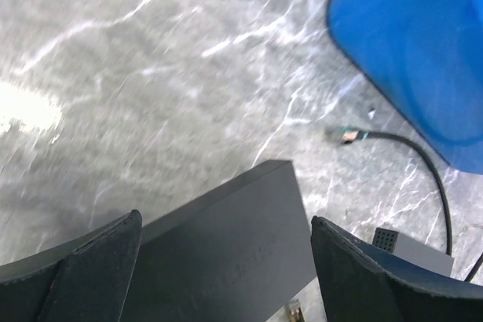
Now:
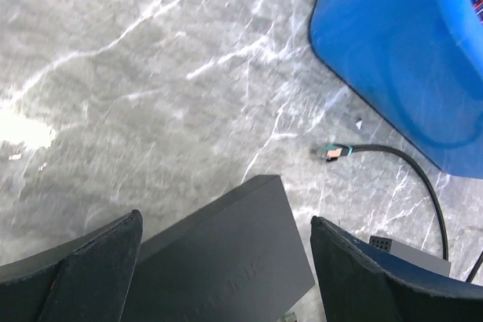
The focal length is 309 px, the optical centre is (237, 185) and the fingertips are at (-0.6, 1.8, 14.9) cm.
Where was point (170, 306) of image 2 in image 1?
[177, 287]
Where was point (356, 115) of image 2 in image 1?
[369, 105]
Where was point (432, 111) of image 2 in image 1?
[445, 105]
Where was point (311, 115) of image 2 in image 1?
[324, 102]
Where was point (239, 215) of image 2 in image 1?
[249, 200]
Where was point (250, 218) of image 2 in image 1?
[260, 202]
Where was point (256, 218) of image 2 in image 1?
[266, 203]
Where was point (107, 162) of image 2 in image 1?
[119, 138]
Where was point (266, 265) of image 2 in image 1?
[274, 251]
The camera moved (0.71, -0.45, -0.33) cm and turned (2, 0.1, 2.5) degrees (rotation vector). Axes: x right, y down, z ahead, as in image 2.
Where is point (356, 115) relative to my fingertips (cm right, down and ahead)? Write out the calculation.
Same point in image 1: (369, 105)
Lens distortion: small
Without the rotation = (369, 105) rotated by (-2, -0.1, -2.5) degrees = (364, 111)
Shift in x = 364 - 356 = 8 px, too small to triangulate
Depth ~ 31.7 cm
Right of the camera = (x - centre x) * depth / focal length = (356 - 237) * 31.7 / 309 = 12.2 cm
Down from the camera = (y - centre y) * depth / focal length = (115 - 185) * 31.7 / 309 = -7.2 cm
Offset = (right, down, depth) - fingertips = (12.2, -7.2, 31.7) - (-0.6, 1.8, 14.9) = (12.8, -9.0, 16.8) cm
Between the fingers? no
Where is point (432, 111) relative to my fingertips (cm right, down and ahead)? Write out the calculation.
Same point in image 1: (445, 105)
Lens distortion: small
Without the rotation = (445, 105) rotated by (-2, -0.1, -2.5) degrees = (439, 108)
Shift in x = 439 - 432 = 7 px, too small to triangulate
Depth ~ 28.7 cm
Right of the camera ~ 18.4 cm
Down from the camera ~ -6.9 cm
Offset = (right, down, depth) - fingertips = (18.4, -6.9, 28.7) - (-0.6, 1.8, 14.9) = (19.0, -8.7, 13.8) cm
Between the fingers? no
